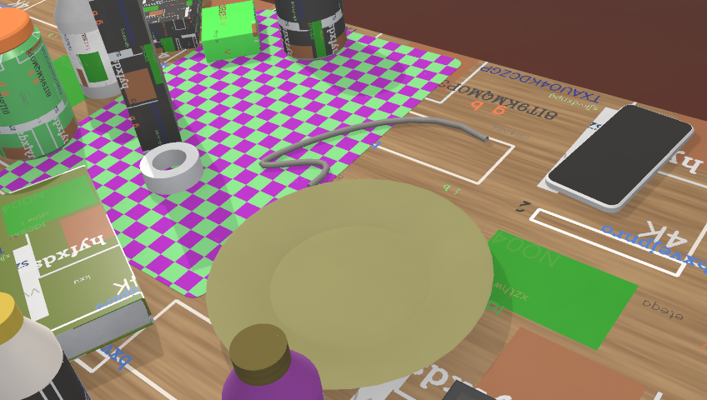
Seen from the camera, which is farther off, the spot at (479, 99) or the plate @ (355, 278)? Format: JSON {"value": "spot at (479, 99)"}
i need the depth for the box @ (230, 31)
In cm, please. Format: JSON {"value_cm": 85.6}
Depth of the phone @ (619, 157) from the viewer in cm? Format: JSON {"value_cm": 64.0}
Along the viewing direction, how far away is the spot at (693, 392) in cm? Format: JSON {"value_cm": 47.0}
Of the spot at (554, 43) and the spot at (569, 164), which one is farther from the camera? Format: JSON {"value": "spot at (554, 43)"}
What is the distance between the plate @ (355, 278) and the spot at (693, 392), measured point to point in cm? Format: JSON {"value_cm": 24.2}
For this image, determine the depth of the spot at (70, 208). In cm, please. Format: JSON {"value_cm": 63.4}
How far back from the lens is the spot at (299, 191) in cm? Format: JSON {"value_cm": 63.8}
